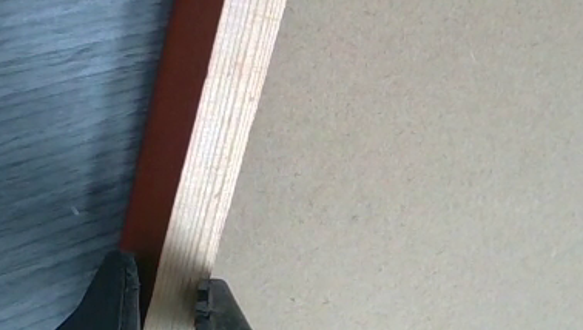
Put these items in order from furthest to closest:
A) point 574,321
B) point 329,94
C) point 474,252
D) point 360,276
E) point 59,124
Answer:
point 574,321, point 474,252, point 360,276, point 329,94, point 59,124

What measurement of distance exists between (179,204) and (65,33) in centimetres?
4.1

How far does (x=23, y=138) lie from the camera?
12.8 cm

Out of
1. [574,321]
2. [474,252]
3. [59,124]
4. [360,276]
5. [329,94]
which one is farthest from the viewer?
[574,321]

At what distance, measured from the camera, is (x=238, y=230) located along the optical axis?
16.3 centimetres

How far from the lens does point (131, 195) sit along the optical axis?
14.7cm

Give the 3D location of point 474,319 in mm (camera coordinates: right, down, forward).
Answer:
(64, 55, 246)

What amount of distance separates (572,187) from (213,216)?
0.157 meters

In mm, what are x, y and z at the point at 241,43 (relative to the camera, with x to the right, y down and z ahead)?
(-10, -24, 134)

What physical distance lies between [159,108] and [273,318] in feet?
0.234

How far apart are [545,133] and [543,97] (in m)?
0.014

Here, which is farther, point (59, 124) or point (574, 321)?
point (574, 321)

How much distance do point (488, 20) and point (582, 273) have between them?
0.140 meters

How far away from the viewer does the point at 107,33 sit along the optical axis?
5.21 inches

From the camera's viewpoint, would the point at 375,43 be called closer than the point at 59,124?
No

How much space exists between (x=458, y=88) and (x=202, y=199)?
0.087 m

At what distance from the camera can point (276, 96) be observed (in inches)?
6.08

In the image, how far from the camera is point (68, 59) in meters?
0.129

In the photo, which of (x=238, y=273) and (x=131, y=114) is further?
(x=238, y=273)

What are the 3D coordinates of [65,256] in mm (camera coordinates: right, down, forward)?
(-51, 21, 144)

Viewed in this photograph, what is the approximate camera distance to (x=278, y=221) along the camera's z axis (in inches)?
6.67

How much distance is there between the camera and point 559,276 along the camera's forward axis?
0.271m

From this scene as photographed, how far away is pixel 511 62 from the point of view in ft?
0.659
